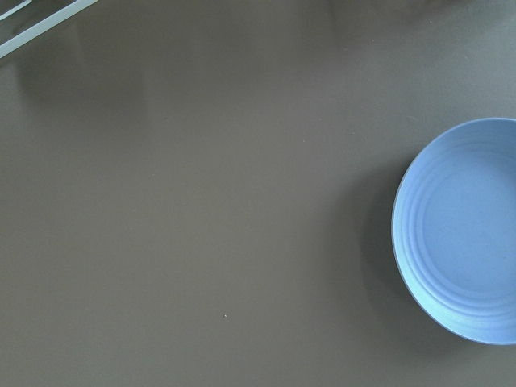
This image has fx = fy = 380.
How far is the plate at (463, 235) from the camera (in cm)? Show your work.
Actual span ~ 20.0 cm
Edges: (453, 127), (453, 333)
Apparent span = 333 - 127 = 206 px
Distance = focal length * actual span / apparent span = 380 * 20.0 / 206 = 36.9 cm
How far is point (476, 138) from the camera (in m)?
0.384
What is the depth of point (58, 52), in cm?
37.8
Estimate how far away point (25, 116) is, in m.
0.372
